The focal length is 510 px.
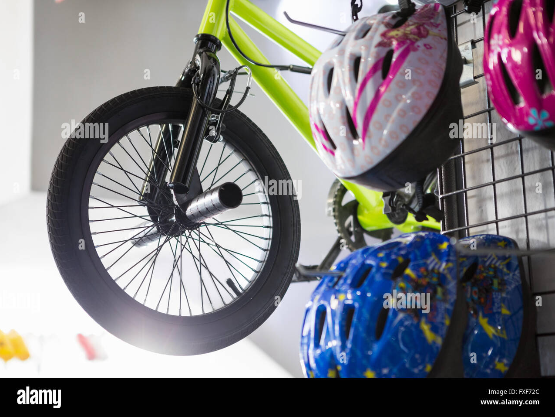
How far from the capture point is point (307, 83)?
9.43ft

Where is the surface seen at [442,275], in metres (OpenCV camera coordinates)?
(0.27, 0.11, 0.82)

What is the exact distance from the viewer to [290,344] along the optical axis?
2.71 m

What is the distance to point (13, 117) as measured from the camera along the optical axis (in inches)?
88.3

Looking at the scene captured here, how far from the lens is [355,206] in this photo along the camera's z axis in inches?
76.8

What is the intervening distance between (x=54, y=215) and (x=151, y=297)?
5.87 feet

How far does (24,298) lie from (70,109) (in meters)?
0.87

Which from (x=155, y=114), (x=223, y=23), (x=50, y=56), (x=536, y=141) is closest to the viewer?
(x=536, y=141)

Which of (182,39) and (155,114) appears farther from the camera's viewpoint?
(182,39)

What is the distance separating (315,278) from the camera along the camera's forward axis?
49.2 inches

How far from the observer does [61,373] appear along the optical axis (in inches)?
86.6

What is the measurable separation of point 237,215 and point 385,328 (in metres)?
1.97

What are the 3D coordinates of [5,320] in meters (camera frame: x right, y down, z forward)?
(-1.18, 0.48, 2.19)

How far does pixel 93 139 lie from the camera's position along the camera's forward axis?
0.95 metres

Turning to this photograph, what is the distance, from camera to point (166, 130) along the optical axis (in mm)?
1124

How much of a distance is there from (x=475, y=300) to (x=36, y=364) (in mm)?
1984

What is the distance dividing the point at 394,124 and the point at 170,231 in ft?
1.63

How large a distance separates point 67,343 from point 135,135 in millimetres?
1048

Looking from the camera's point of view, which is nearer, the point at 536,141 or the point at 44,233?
the point at 536,141

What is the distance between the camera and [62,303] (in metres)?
2.34

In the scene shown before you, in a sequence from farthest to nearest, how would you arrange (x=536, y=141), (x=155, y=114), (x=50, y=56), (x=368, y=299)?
(x=50, y=56) → (x=155, y=114) → (x=368, y=299) → (x=536, y=141)

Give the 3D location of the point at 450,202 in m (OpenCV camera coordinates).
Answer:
(0.38, -0.01, 1.11)

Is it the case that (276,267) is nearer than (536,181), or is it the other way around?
(536,181)
